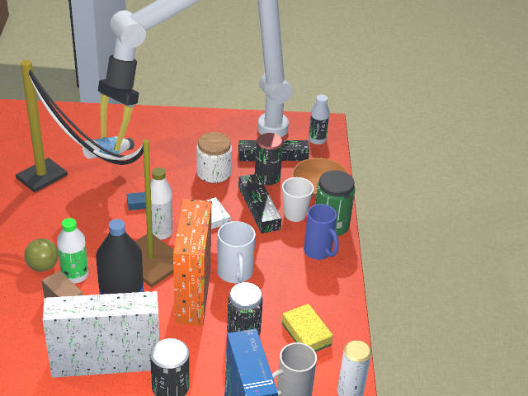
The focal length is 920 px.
The nearer to the camera, of point (92, 280) and the can at (170, 368), is the can at (170, 368).
The nearer to the camera, of point (260, 221) and point (214, 114), is point (260, 221).
The nearer to the camera, of point (98, 308) and point (341, 231), is point (98, 308).
The nearer to the camera, of point (315, 254) and point (145, 295), is point (145, 295).
Measured from the camera, the sponge at (307, 327) is 1.92 m away.
In this image, the depth of the mug at (235, 257) is roughly 2.00 m.
